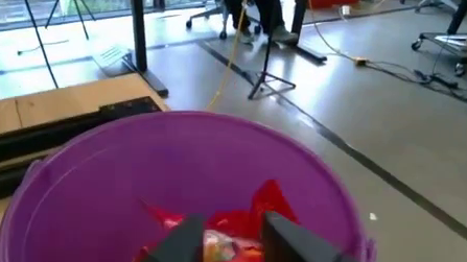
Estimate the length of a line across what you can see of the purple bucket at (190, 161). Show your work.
True span ≈ 14.6 cm
Edges: (4, 217), (337, 180)
Apparent span = √((337 - 4)² + (217 - 180)²) = 335 px
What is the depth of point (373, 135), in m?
1.96
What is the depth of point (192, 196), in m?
0.20
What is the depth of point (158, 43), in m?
2.85
